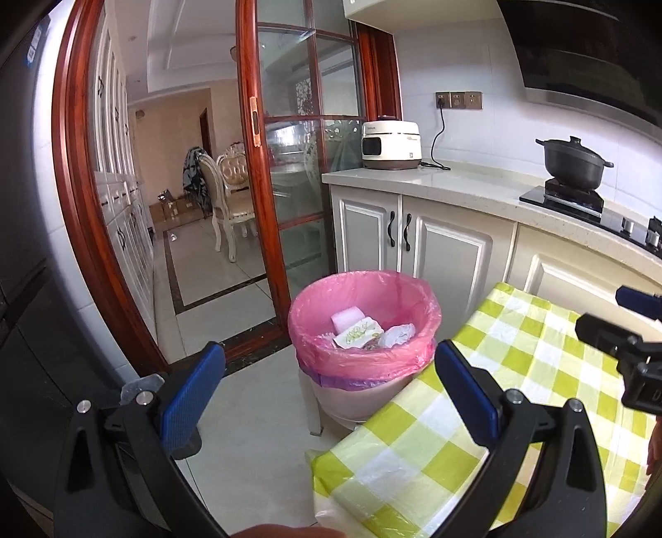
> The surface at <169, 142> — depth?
378.0 cm or so.
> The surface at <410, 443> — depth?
26.4 cm or so.
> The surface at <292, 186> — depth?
113.9 cm or so.
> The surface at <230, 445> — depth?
78.6 cm or so.
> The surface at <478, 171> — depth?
99.5 cm or so.
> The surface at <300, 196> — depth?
118.8 cm or so.
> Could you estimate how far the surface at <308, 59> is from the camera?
Depth: 90.7 cm.
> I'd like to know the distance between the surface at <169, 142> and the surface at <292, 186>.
It comes to 449.4 cm.
